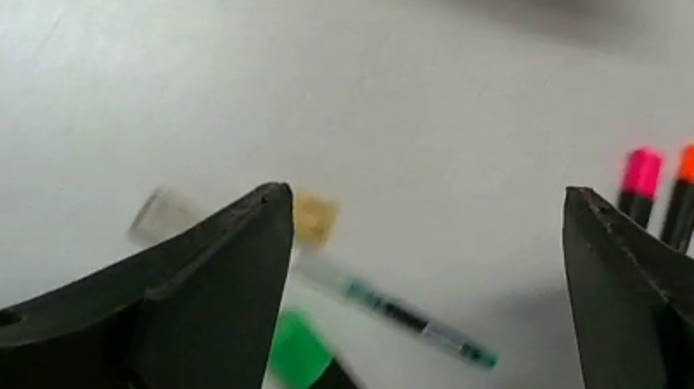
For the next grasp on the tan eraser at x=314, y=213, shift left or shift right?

left

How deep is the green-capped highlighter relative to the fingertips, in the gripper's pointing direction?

about 3 centimeters

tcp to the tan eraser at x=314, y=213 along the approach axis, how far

about 10 centimeters

